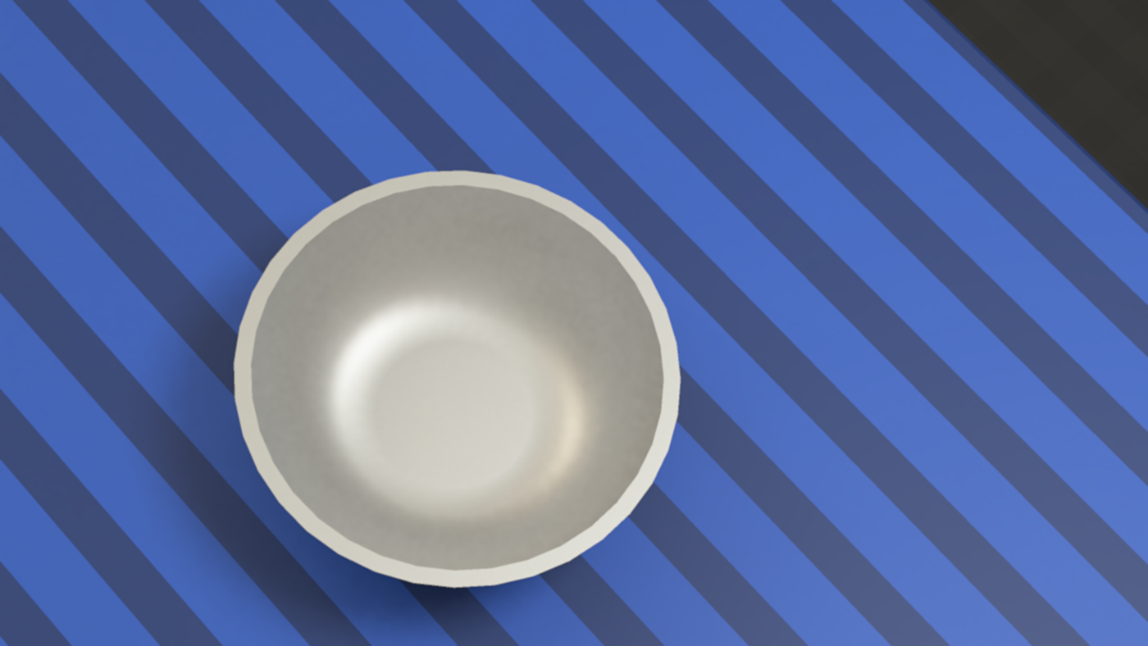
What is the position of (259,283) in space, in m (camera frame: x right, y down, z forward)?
(-0.057, -0.007, 0.410)

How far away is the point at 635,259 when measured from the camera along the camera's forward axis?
1.373 feet

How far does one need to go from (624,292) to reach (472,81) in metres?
0.066

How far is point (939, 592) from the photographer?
427 millimetres

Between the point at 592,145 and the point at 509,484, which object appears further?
the point at 592,145

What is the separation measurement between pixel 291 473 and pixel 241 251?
0.056 metres

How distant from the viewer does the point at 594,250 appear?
0.422 m

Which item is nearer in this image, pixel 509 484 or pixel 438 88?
pixel 509 484

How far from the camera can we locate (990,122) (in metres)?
0.467

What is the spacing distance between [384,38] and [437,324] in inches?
2.58

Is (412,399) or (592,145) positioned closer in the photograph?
(412,399)

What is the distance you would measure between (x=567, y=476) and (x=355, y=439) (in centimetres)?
4.0

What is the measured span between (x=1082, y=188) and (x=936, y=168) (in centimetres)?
3.1

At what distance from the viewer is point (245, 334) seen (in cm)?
40.6

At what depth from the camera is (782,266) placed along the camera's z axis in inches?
17.71

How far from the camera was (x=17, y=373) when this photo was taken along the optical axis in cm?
42.6

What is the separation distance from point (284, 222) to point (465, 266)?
39 mm

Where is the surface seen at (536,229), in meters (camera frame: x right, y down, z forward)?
(-0.007, -0.018, 0.426)

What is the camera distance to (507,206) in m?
0.424

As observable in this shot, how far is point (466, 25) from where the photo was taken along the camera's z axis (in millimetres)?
464

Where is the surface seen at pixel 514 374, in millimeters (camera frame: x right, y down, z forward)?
(-11, 10, 431)
